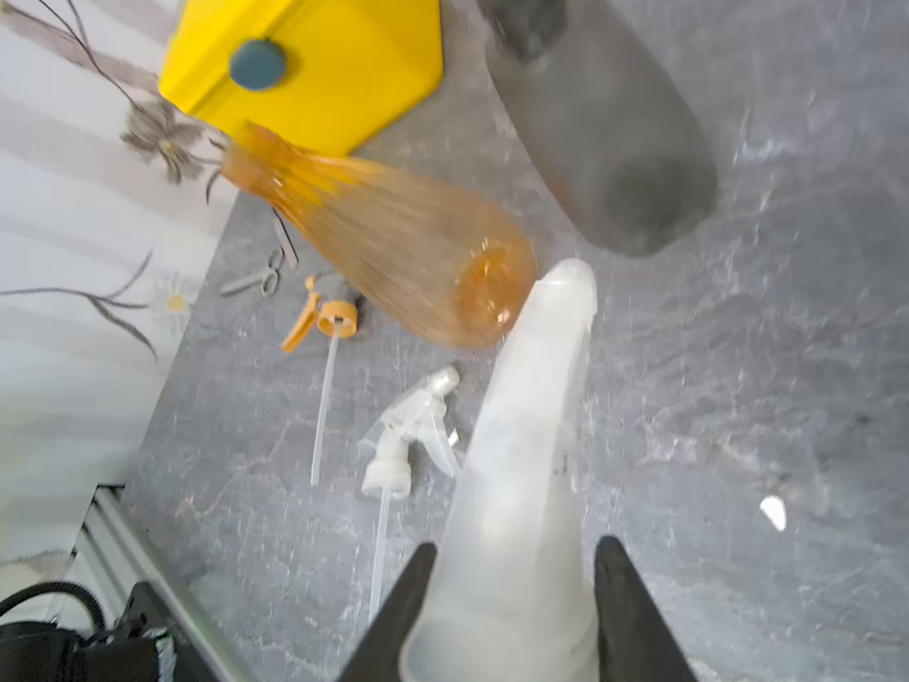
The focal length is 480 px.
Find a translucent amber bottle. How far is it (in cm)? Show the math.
Pixel: (419, 241)
Endpoints: (347, 280), (404, 171)
Span in the image = sqrt((404 - 347)**2 + (280 - 171)**2) = 123 px
Physical span ~ 6.1 cm
Distance from the camera = focal length * physical span / span in the image = 480 * 6.1 / 123 = 23.8 cm
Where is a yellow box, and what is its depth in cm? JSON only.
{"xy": [312, 8], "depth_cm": 36.7}
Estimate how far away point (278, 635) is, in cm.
36.3
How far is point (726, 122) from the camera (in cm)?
27.6
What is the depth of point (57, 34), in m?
0.545
